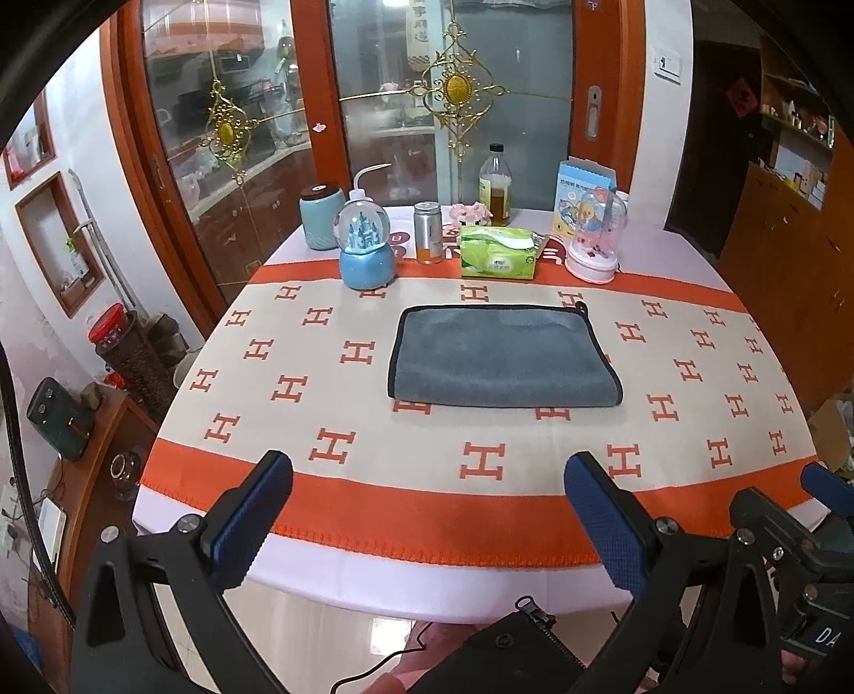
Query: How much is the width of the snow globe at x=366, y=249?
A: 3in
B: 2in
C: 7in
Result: A: 3in
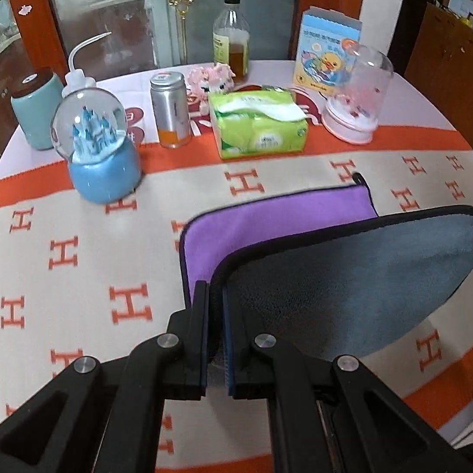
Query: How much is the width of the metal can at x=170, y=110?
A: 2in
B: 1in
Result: A: 2in
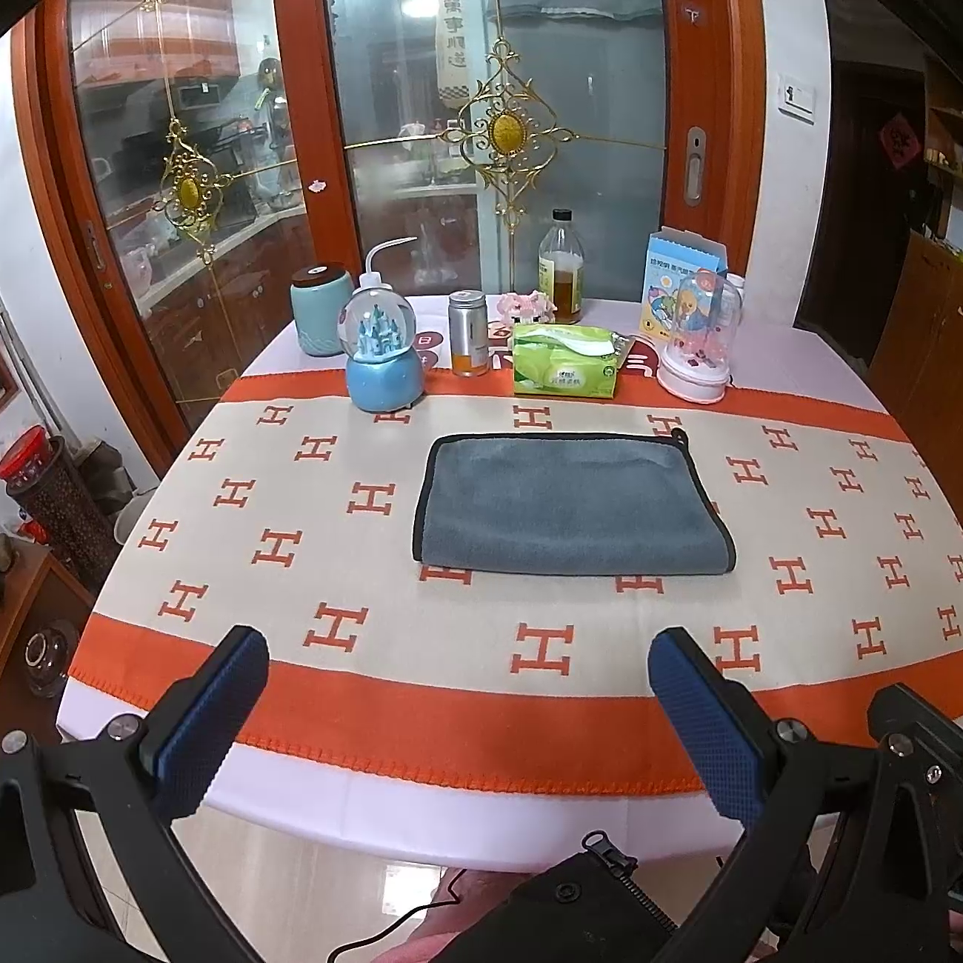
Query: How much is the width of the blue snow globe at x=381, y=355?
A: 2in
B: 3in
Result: B: 3in
